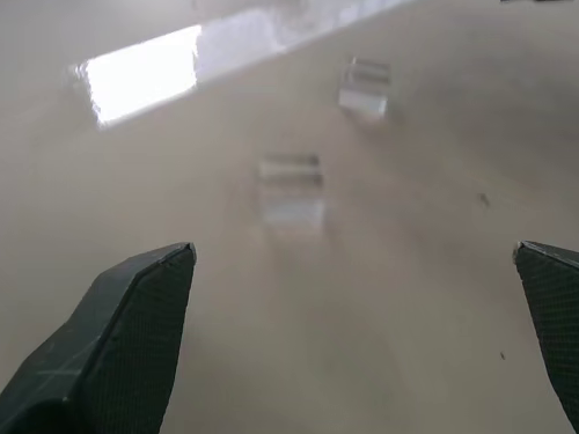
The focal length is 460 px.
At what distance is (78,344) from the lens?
2.45 inches

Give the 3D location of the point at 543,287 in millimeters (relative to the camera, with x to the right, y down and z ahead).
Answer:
(51, 14, 88)

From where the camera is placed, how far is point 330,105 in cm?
28.2

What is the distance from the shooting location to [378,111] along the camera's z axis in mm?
281

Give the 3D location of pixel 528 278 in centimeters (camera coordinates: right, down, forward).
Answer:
(5.2, 1.3, 9.5)

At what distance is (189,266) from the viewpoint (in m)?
0.10

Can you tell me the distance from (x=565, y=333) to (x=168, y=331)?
0.07 meters

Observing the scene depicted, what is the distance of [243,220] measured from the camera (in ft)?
0.70

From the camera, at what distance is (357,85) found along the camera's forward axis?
28.1 cm

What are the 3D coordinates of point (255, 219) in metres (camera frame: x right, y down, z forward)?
(-0.016, 0.001, 0.215)

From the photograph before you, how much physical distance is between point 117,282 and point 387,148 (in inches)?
8.22

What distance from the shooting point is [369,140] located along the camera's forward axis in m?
0.26

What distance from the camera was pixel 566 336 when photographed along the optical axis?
7.8 cm

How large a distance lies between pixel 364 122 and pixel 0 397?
24.4 cm

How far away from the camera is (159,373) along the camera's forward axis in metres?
0.08

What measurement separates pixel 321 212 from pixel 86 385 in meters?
0.17
